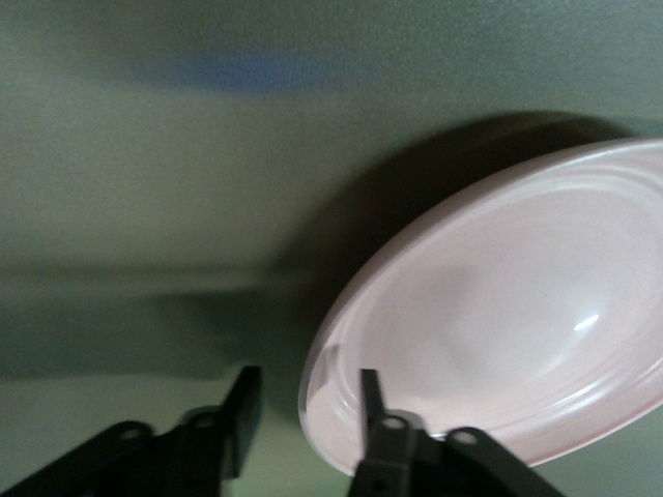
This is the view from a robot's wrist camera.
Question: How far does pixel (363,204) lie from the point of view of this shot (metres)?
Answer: 0.134

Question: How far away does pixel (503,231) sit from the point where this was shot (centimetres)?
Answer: 14.3

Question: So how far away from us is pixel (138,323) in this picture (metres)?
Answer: 0.145

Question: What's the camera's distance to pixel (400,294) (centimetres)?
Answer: 15.1

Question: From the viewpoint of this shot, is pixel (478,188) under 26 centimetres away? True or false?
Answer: true

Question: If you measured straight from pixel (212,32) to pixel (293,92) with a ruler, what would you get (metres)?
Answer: 0.024

